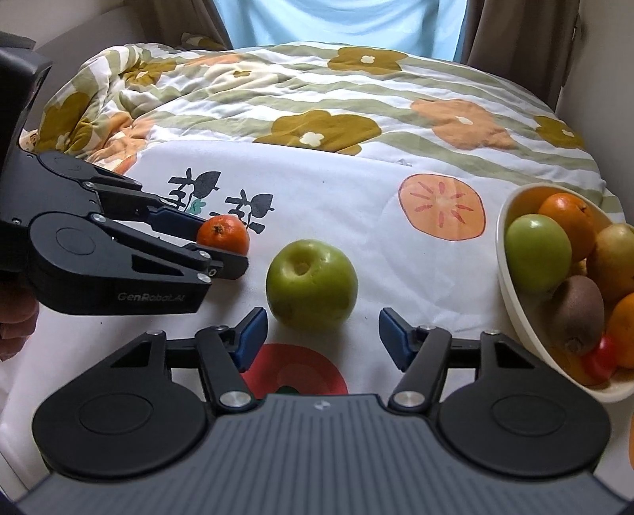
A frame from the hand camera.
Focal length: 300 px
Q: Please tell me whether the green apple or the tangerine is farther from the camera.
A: the tangerine
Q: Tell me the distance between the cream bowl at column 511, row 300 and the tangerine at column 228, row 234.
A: around 0.185m
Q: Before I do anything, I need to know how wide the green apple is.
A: around 0.049m
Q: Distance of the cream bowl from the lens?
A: around 0.149m
